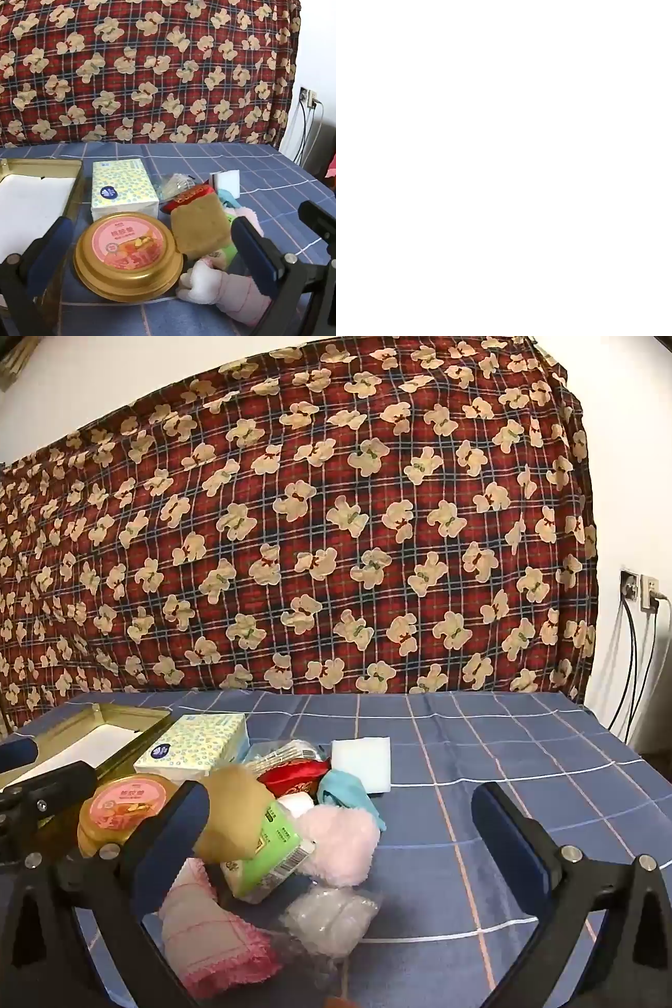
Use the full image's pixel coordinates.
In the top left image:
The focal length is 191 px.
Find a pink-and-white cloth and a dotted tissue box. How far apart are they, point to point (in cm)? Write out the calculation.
Pink-and-white cloth: at (222, 290), depth ≈ 14.4 cm
Dotted tissue box: at (123, 191), depth ≈ 26.3 cm
Offset in the image plane ≈ 13.7 cm
Depth offset = 26.3 - 14.4 = 11.9 cm
Distance = sqrt(offset in the image plane^2 + depth offset^2) = sqrt(13.7^2 + 11.9^2) = 18.1 cm
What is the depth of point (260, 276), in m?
0.067
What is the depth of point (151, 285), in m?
0.152
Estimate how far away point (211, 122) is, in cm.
61.9
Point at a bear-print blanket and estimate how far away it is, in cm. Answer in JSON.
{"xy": [110, 44], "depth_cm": 41.6}
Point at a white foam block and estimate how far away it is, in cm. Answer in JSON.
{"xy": [225, 183], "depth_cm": 31.9}
